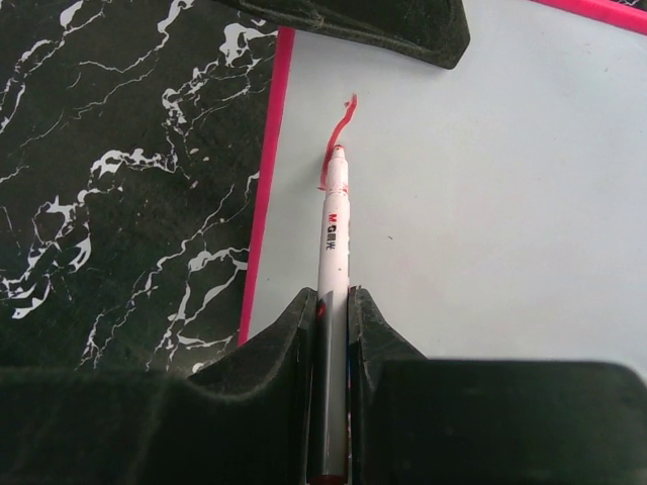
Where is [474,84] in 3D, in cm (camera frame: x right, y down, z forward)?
(5.7, -5.9, 16.0)

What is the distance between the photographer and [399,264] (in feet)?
0.762

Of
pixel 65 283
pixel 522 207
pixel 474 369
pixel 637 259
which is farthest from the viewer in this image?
pixel 65 283

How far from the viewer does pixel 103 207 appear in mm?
360

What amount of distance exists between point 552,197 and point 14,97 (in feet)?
1.291

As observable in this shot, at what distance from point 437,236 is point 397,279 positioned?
0.037 m

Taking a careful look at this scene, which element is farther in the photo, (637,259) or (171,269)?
(171,269)

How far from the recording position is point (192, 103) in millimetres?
378

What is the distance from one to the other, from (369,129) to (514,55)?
2.32 inches

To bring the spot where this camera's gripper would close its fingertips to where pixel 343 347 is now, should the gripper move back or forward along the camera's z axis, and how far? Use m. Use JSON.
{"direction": "back", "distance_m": 0.029}

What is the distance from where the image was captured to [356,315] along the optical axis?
11.6cm

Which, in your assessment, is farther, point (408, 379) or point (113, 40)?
point (113, 40)

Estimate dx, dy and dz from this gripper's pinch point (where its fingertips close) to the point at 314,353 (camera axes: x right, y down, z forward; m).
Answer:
(-0.006, 0.011, -0.028)

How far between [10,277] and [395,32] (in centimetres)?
34.5

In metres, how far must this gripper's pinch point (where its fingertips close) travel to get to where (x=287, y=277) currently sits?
0.094

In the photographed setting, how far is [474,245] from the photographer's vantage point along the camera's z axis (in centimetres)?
22.2

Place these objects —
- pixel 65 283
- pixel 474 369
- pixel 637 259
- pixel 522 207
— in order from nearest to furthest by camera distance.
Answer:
pixel 474 369 → pixel 522 207 → pixel 637 259 → pixel 65 283

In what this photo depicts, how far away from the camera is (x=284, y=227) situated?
21.5 centimetres

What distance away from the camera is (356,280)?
0.790 feet

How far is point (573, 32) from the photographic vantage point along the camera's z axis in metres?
0.145

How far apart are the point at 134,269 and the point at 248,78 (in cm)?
18.6

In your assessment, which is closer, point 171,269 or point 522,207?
point 522,207

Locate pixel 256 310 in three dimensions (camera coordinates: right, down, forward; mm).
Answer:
(-40, 41, 266)

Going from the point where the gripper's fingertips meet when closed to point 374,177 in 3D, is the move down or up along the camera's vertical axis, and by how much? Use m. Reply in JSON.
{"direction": "up", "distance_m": 0.048}

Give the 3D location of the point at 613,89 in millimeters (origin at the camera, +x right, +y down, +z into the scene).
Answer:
(111, -59, 159)

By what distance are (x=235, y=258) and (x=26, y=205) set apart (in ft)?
0.530

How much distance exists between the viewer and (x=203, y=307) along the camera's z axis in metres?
0.364
